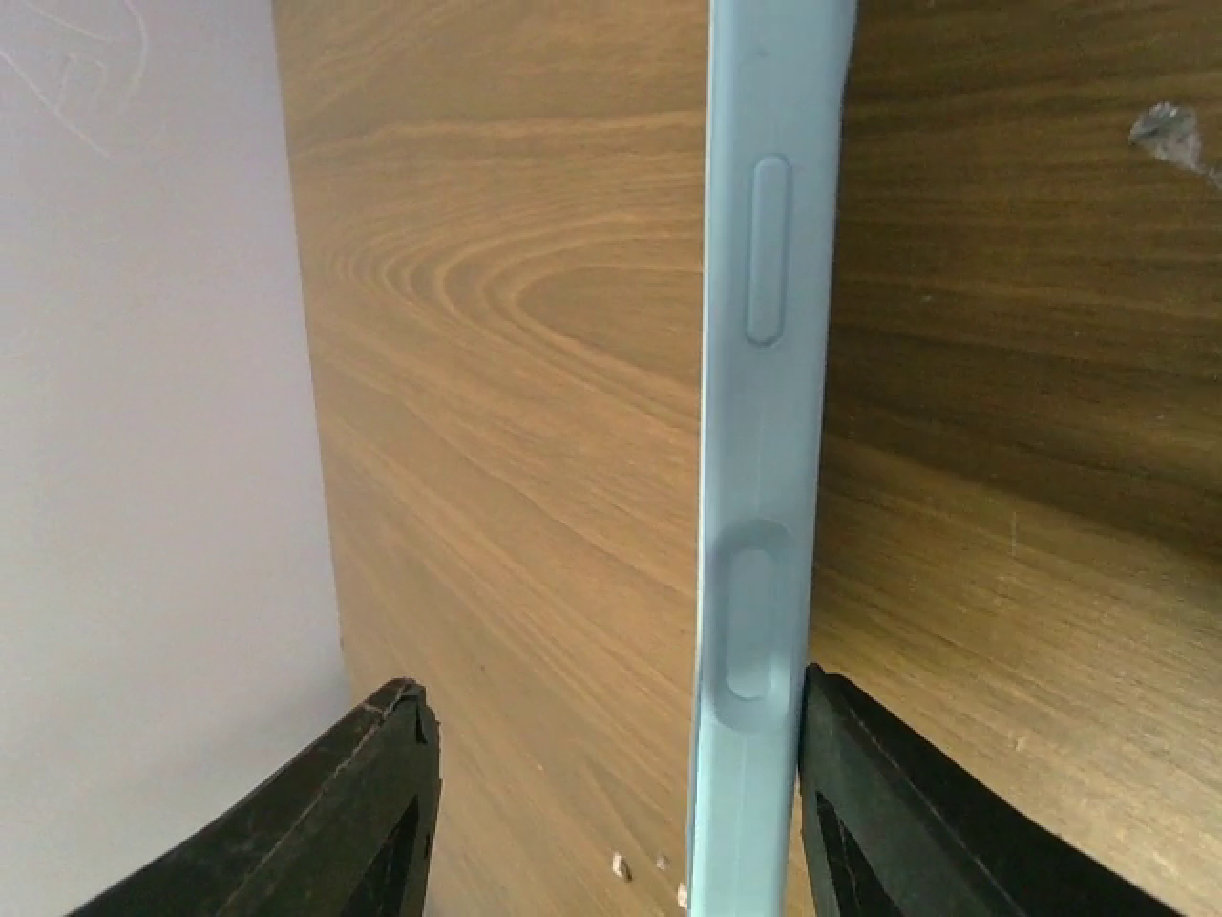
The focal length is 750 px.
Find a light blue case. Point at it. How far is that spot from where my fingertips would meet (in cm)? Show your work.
Where the fingertips would meet: at (618, 718), depth: about 9.6 cm
Light blue case: at (778, 52), depth: about 7.8 cm
Forward = object depth - fingertip depth = 7.8 - 9.6 = -1.8 cm
Right of the fingertips: about 1.7 cm
Down from the fingertips: about -7.6 cm
Total distance = sqrt(forward^2 + right^2 + down^2) = sqrt((-1.8)^2 + 1.7^2 + (-7.6)^2) = 8.0 cm
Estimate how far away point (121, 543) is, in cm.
48.7
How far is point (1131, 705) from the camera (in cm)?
10.1
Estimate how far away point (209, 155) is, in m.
0.46
